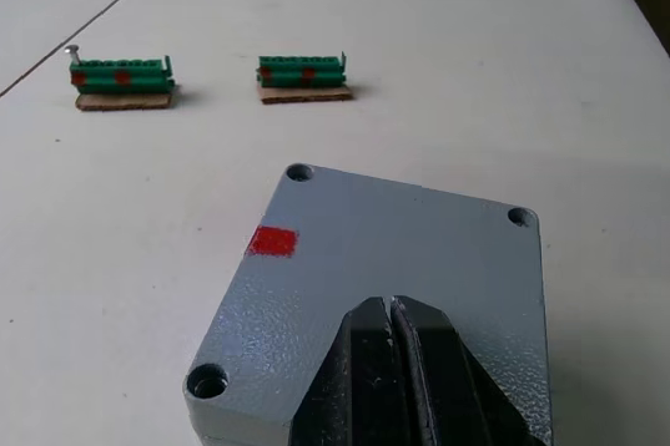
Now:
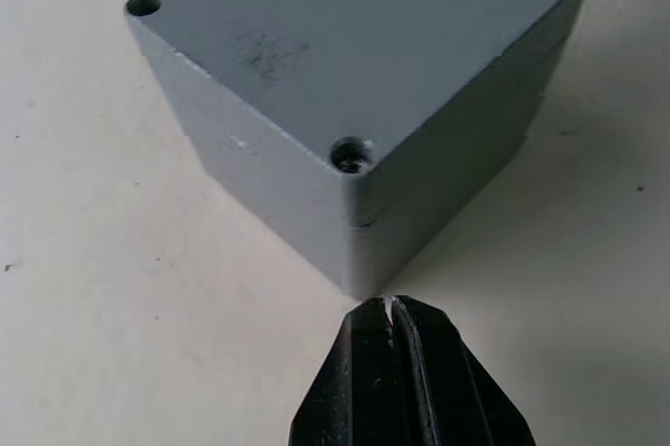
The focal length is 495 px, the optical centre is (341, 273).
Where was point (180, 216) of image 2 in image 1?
[165, 442]
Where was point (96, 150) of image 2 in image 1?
[90, 352]
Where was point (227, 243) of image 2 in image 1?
out of view
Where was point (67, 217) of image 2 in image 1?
[43, 426]
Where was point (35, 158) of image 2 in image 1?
[24, 352]
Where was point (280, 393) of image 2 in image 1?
out of view
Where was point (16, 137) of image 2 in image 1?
[10, 325]
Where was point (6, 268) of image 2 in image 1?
out of view
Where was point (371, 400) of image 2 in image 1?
on the gripper
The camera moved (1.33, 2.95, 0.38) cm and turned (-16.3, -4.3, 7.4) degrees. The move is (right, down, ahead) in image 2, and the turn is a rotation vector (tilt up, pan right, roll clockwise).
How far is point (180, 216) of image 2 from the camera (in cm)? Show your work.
In image 1: (165, 442)
Lens distortion: small
Without the rotation = (165, 442) rotated by (16.3, 4.3, -7.4) degrees = (227, 310)
Parallax in y = 310 - 216 = 94 px
Pixels from centre = 310 - 273 = 37 px
Depth = (focal length * move down - pixels from centre * move ahead) / parallax = (495 * 2.95 - 37 * 0.38) / 94 = (1460.25 - 14.06) / 94 = 1446.19 / 94 = 15.4 cm
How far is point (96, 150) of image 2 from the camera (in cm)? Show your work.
In image 1: (90, 352)
Lens distortion: small
Without the rotation = (90, 352) rotated by (16.3, 4.3, -7.4) degrees = (141, 238)
Parallax in y = 238 - 150 = 88 px
Pixels from centre = 238 - 273 = -35 px
Depth = (focal length * move down - pixels from centre * move ahead) / parallax = (495 * 2.95 - (-35) * 0.38) / 88 = (1460.25 - (-13.3)) / 88 = 1473.55 / 88 = 16.7 cm
